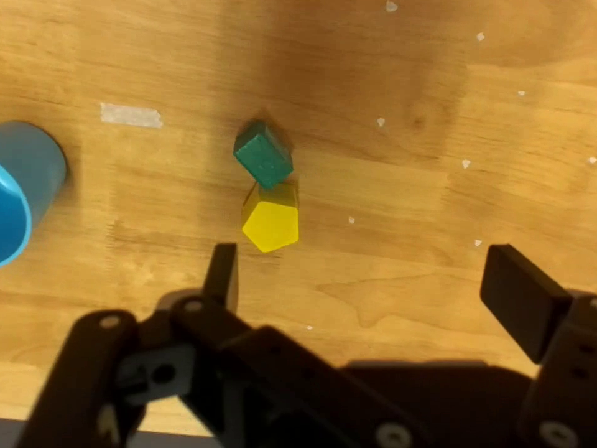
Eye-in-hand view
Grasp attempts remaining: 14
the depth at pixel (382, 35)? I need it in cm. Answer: 29.5
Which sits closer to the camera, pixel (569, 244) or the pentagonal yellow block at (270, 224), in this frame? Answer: pentagonal yellow block at (270, 224)
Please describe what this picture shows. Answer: A dark gripper is positioned above a wooden surface holding two small blocks that are close together, with a rounded container at the left and small pale marks scattered about.
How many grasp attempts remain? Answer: There are 14 grasp attempts remaining.
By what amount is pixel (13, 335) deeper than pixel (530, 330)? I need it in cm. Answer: 24.0
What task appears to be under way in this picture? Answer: Manipulating small blocks with a gripper.
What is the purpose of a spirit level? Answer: A spirit level is used to check whether a surface is perfectly horizontal or vertical.
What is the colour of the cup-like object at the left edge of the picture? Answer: The cup-like object is blue.
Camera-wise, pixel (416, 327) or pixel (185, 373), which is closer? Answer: pixel (185, 373)
